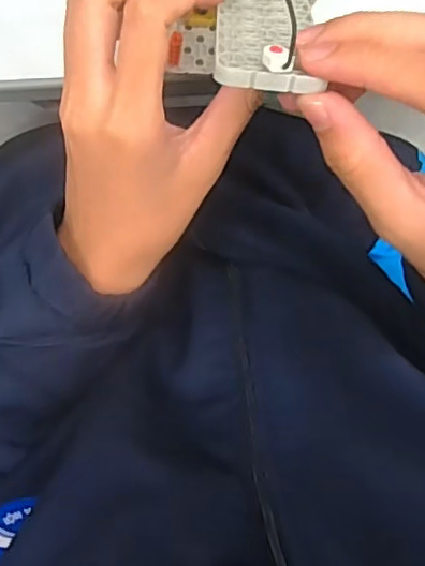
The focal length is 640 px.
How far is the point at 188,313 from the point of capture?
1.133 ft

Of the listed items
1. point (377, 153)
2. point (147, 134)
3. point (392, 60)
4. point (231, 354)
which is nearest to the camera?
point (392, 60)

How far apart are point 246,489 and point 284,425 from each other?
42 mm

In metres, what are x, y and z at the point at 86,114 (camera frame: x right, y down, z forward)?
(-0.049, -0.066, 0.241)

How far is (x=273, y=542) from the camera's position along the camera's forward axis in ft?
0.823

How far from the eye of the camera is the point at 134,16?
0.726ft

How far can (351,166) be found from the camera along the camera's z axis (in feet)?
0.719

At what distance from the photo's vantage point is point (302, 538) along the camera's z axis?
25.3cm

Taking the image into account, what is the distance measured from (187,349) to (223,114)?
127 mm

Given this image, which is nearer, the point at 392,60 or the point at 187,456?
the point at 392,60

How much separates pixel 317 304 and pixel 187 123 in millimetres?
135

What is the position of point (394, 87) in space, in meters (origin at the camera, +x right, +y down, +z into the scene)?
(0.054, -0.060, 0.198)

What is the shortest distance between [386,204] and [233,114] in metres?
0.074

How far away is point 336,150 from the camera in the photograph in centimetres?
21.7

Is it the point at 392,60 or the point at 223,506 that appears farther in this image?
the point at 223,506

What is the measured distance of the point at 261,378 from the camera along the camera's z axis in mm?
326

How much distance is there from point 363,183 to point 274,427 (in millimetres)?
132

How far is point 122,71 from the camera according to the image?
0.753ft

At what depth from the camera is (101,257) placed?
0.936 feet

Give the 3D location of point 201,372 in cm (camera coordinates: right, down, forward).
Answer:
(-0.7, 4.3, 32.6)

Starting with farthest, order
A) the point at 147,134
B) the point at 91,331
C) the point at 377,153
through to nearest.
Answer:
the point at 91,331
the point at 147,134
the point at 377,153

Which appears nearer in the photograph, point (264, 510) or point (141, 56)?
point (141, 56)
